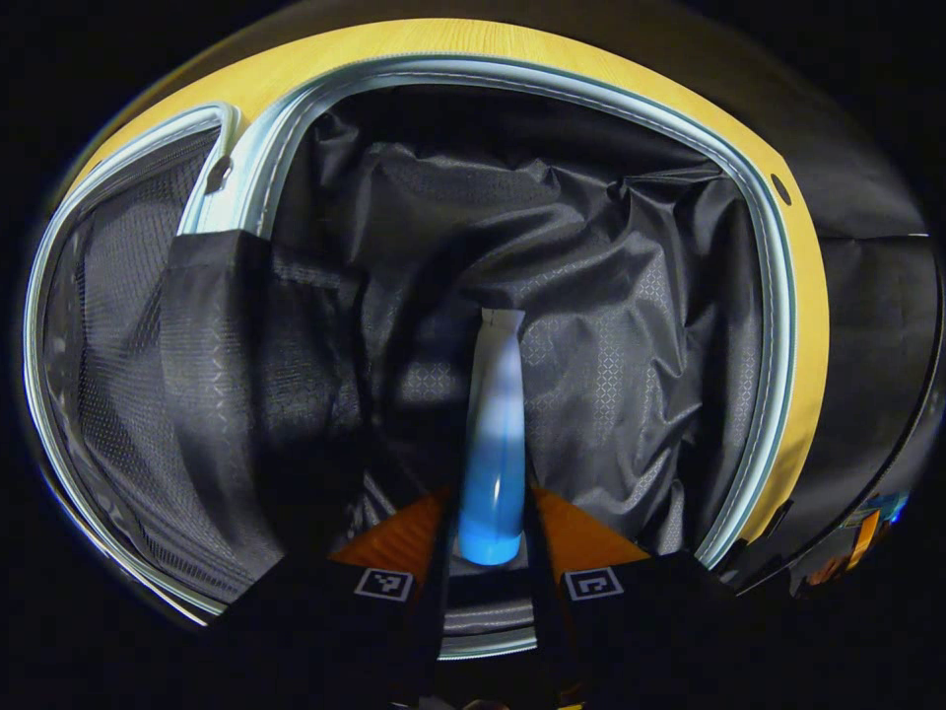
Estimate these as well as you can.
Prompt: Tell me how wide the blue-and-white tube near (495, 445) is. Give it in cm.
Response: 2.3

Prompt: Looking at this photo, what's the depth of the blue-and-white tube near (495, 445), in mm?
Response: 115

